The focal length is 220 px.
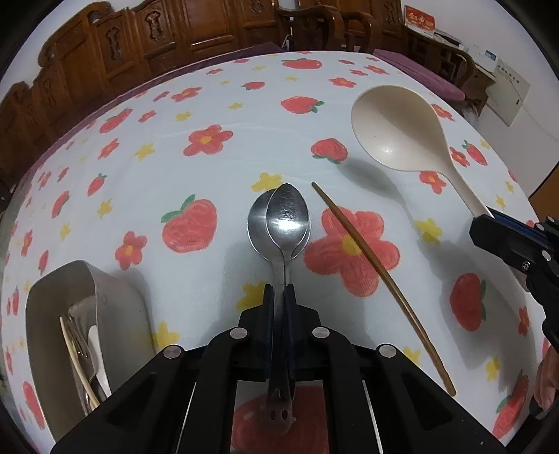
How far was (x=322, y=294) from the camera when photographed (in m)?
0.133

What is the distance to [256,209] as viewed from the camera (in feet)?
0.466

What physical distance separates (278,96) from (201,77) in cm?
20.6

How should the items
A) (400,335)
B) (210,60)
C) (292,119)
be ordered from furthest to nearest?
(210,60) > (292,119) > (400,335)

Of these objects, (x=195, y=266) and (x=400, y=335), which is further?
(x=195, y=266)

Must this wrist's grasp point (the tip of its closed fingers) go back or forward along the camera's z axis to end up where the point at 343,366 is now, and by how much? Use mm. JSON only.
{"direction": "back", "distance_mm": 71}

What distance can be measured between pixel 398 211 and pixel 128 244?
233 mm

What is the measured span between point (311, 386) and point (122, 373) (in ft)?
0.357

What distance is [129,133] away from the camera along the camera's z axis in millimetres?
242

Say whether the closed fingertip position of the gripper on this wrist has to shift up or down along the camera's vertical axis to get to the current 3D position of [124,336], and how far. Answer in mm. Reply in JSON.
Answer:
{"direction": "down", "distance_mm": 22}

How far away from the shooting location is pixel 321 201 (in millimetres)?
164

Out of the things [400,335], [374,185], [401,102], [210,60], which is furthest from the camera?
[210,60]

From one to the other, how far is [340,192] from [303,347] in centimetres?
12.9

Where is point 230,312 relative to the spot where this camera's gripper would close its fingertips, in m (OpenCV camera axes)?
(-0.031, 0.013, -0.001)

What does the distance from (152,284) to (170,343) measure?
0.047m

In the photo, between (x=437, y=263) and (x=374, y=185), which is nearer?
(x=437, y=263)

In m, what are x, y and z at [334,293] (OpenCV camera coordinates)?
(0.036, 0.036, 0.132)

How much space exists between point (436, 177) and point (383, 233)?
0.108 metres

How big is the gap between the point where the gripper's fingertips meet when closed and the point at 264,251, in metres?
0.029

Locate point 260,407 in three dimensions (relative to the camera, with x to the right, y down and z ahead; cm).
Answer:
(-1.1, 10.4, 10.1)

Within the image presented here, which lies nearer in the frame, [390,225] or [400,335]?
[400,335]

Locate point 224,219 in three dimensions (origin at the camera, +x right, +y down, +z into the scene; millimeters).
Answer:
(-42, -14, 161)

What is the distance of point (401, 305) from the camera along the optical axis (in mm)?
125

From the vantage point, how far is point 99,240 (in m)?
0.159

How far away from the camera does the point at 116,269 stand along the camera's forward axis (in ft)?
0.476

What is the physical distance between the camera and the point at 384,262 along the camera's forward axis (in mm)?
140

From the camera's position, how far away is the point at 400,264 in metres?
0.138
